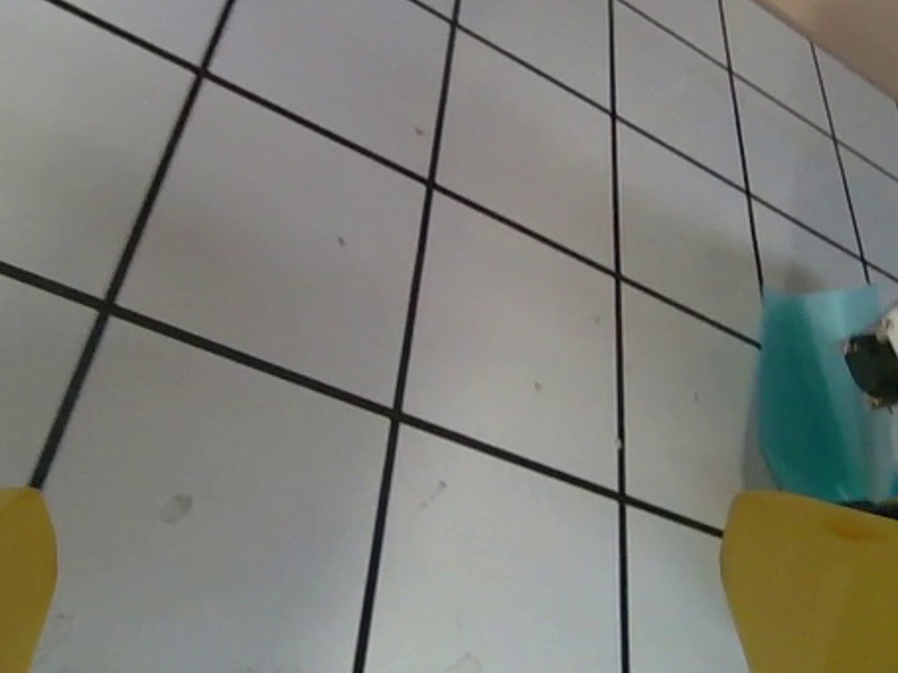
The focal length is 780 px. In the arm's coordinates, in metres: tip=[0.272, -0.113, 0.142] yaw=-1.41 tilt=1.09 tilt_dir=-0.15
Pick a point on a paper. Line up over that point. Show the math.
Paper: pixel (822, 399)
Where the gripper would land: (110, 624)
Error right in the picture ≈ 0.305 m
Error up in the picture ≈ 0.108 m
Picture right, in the arm's axes = (cos(yaw), sin(yaw)) = (cos(-1.41), sin(-1.41)) = (0.160, -0.987)
Picture up, in the arm's axes = (-sin(yaw), cos(yaw)) = (0.987, 0.160)
Move = error right × picture right + error up × picture up = 0.305 × (0.160, -0.987) + 0.108 × (0.987, 0.160) = (0.155, -0.284) m
Goal = tip + move = (0.272, -0.113) + (0.155, -0.284) = (0.427, -0.397) m
Length of the move = √(0.155² + (-0.284)²) = 0.324 m
Lined up to begin with (within 0.02 m)? 0.324 ≥ 0.02, so no
